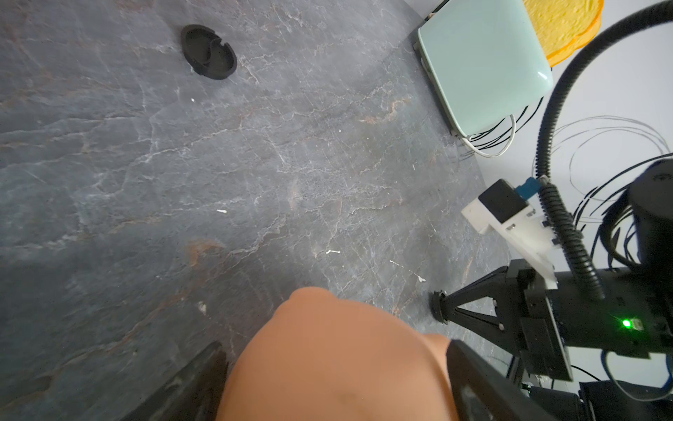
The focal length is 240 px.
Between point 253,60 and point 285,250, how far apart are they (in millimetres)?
151

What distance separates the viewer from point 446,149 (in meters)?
0.453

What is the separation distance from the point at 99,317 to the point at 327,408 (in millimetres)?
105

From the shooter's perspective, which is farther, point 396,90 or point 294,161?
point 396,90

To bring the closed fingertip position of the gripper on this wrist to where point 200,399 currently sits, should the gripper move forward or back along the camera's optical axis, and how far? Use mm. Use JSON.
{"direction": "back", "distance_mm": 17}

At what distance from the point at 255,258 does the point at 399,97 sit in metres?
0.333

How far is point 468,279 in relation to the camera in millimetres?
358

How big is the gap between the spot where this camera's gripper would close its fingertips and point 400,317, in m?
0.157

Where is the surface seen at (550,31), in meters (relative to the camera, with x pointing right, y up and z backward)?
(0.346, 0.271, -0.375)

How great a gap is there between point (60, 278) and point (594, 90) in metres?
0.779

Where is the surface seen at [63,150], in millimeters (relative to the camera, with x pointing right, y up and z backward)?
(-125, 27, -108)

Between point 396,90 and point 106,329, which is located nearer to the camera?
point 106,329

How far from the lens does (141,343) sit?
108 mm

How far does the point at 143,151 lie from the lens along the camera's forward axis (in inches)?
5.06

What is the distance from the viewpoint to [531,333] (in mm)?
190

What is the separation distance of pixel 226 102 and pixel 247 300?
0.129 m

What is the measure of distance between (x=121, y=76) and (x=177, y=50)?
0.137 feet

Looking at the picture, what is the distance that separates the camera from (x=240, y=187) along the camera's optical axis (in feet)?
0.524

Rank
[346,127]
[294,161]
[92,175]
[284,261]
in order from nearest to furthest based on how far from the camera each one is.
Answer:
[92,175] → [284,261] → [294,161] → [346,127]

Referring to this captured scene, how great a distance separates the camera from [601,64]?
1.507 feet

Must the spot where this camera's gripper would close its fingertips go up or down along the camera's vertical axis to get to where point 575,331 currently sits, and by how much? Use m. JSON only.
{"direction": "down", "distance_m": 0.035}

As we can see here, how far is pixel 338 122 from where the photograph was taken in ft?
0.821

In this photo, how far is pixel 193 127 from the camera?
0.150m

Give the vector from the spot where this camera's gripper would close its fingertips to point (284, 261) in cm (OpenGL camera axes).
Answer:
(-3.5, 1.8, -7.1)

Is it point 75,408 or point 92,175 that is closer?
point 75,408

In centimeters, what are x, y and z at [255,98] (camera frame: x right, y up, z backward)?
(-6.3, 8.5, -18.8)

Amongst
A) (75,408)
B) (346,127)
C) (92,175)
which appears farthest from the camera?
(346,127)
